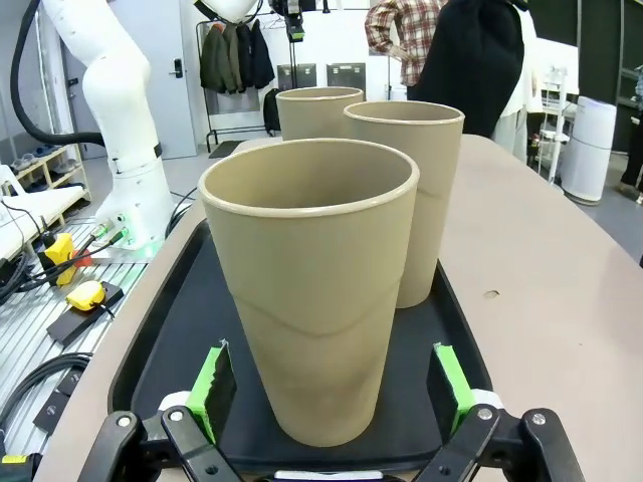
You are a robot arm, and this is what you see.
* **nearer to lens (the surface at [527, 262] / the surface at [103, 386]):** the surface at [103, 386]
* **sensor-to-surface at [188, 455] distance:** 8.1 cm
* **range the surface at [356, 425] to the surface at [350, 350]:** 6.8 cm
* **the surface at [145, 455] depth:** 8.8 cm
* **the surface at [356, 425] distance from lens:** 18.2 cm
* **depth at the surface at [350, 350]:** 14.2 cm
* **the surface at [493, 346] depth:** 23.3 cm
